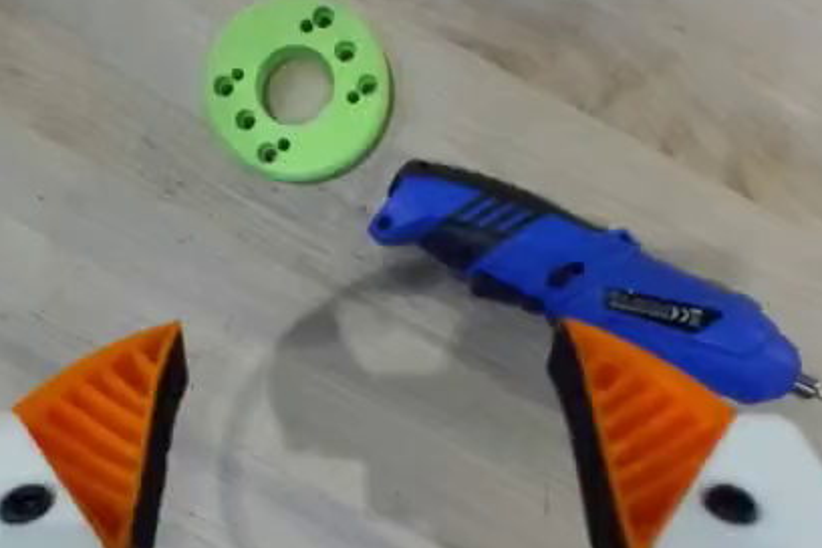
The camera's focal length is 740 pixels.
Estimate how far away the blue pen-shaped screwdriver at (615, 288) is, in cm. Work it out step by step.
Real span ≈ 19.7 cm
Opposite edges: (387, 196), (800, 364)
Span in the image = √((800 − 387)² + (364 − 196)²) = 446 px
Depth = focal length × real span / span in the image = 740 × 19.7 / 446 = 32.7 cm
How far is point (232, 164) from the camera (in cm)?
37.4
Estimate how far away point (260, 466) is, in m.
0.381
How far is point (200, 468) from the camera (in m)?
0.383
